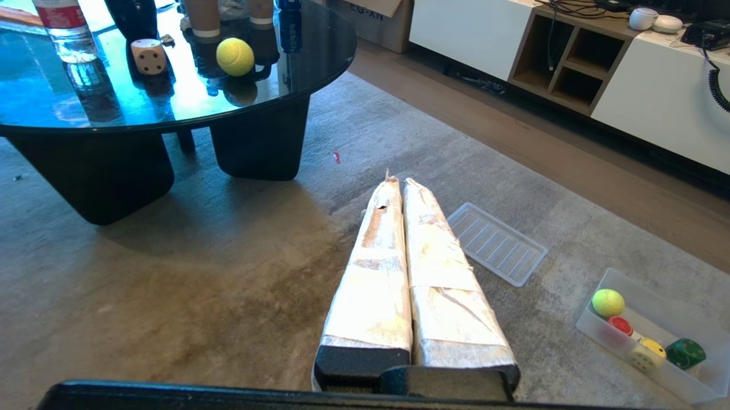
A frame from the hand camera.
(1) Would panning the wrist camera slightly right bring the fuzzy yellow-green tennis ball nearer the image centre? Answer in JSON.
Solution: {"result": "no"}
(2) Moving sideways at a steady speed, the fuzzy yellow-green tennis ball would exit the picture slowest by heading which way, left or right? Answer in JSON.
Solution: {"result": "right"}
